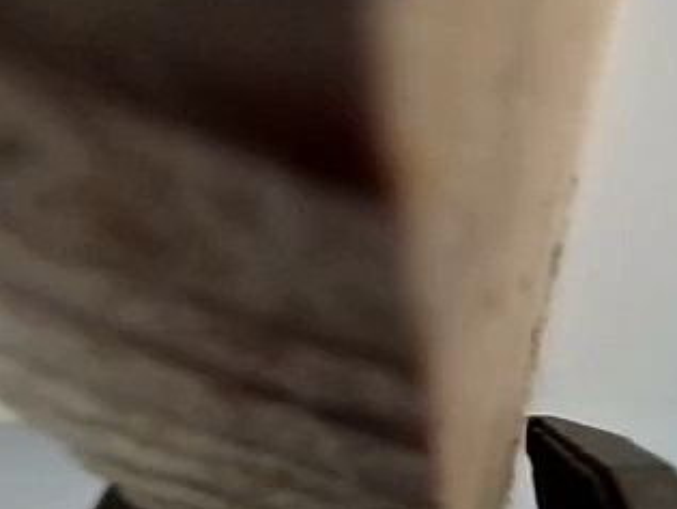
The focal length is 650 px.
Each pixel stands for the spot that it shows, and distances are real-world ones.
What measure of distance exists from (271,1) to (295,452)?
0.107ft

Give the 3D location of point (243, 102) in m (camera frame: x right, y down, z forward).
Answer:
(-0.005, -0.008, 0.040)

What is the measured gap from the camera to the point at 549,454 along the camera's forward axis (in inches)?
3.03

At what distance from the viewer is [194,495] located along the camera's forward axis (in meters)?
0.062

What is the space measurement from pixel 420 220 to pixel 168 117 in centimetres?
1.6

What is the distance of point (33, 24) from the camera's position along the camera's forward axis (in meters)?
0.040

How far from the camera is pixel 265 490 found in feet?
0.193

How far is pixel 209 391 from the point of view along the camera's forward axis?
1.93 inches

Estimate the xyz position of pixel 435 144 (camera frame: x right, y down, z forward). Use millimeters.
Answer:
(6, -7, 43)

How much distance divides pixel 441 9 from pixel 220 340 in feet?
0.083

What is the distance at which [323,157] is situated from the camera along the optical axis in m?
0.040

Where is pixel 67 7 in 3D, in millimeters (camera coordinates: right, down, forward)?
(-15, -13, 40)

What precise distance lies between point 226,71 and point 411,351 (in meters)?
0.020

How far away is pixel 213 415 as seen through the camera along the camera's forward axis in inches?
2.02

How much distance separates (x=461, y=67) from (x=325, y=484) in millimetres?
35

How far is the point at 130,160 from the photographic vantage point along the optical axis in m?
0.040

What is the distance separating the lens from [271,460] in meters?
0.055
